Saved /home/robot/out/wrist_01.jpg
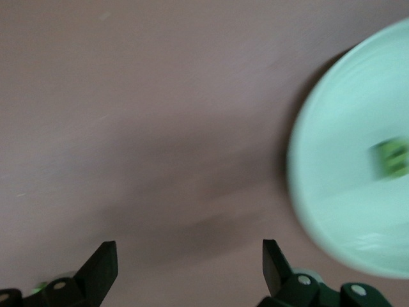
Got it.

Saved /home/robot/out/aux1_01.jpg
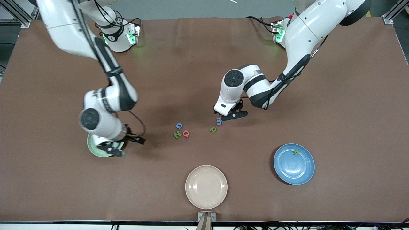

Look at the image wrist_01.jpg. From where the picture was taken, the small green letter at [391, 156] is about 197 millimetres away.
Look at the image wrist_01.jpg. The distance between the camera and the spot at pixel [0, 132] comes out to 219 millimetres.
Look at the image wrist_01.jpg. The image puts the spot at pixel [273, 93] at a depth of 201 millimetres.
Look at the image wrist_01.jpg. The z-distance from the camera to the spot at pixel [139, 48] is 201 millimetres.
